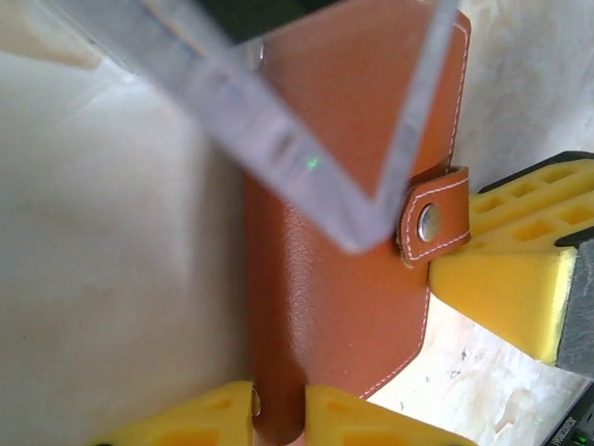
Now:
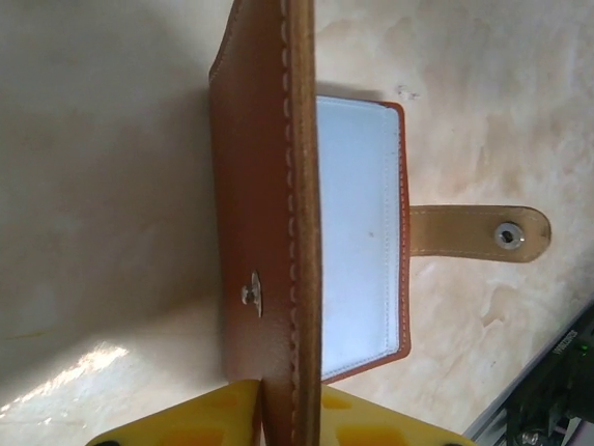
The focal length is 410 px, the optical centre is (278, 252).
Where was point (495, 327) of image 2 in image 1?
[505, 430]
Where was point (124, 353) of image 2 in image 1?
out of view
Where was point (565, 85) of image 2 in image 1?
out of view
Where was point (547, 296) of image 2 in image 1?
[554, 389]
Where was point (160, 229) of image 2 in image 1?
hidden
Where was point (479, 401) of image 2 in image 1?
out of view
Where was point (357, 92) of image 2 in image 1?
hidden
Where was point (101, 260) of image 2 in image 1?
out of view
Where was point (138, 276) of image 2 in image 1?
out of view
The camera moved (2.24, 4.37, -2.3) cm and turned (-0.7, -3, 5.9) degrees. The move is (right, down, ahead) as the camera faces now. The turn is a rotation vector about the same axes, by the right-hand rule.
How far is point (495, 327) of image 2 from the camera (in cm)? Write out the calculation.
Same point in image 1: (505, 430)
Lens distortion: small
Corrected for the turn = (505, 430) rotated by (0.7, 3, -5.9) degrees = (550, 404)
Disparity in y = 404 - 327 = 77 px
Pixels from centre = 404 - 252 = 152 px
Depth = (focal length * move down - pixels from centre * move ahead) / disparity = (410 * 4.37 - 152 * (-2.3)) / 77 = (1791.7 - (-349.6)) / 77 = 2141.3 / 77 = 27.8 cm
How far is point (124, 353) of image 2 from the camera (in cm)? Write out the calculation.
Same point in image 1: out of view, so can't triangulate
Estimated depth ≈ 11.9 cm
